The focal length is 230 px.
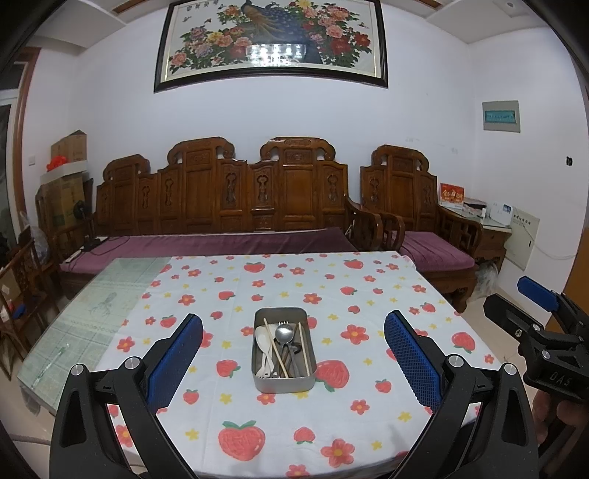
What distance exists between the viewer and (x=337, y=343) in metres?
0.499

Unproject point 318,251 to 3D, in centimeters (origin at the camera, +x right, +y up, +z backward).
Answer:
(13.2, -0.3, -123.6)

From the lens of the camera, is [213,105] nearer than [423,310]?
No

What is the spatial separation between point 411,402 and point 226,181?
155.0 cm

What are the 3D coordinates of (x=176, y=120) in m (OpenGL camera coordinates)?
(-0.874, 0.967, -1.314)

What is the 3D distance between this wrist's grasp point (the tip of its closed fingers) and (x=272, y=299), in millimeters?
544

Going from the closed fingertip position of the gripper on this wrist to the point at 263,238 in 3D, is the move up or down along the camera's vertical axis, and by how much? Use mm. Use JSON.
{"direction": "up", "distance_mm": 109}

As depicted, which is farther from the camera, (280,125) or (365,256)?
(280,125)

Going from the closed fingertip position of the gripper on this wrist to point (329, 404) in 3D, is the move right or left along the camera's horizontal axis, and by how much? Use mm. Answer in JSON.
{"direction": "right", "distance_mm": 66}

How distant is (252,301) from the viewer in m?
0.650

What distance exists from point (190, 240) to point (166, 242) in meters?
0.178

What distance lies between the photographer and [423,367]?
0.069 m

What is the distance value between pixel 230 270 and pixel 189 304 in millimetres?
229

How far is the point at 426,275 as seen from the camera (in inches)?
42.55

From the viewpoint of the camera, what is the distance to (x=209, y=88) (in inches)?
49.11

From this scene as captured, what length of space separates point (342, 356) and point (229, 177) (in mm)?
1369

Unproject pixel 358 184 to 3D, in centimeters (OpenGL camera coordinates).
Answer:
(47.4, 48.8, -158.9)

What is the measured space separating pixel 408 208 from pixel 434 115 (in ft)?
2.905

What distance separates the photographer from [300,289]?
711 millimetres

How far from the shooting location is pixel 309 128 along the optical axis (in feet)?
4.680

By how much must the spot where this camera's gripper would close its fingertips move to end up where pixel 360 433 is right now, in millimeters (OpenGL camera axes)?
(115, -281, -155)

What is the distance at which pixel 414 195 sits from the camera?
156.2cm

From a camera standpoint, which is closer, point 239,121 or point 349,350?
point 349,350

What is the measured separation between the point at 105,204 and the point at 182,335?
206.7 centimetres

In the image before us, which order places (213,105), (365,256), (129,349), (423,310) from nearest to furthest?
(129,349) → (423,310) → (365,256) → (213,105)

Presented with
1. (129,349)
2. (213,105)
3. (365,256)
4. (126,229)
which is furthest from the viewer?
(126,229)

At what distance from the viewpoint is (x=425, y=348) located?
0.249 ft
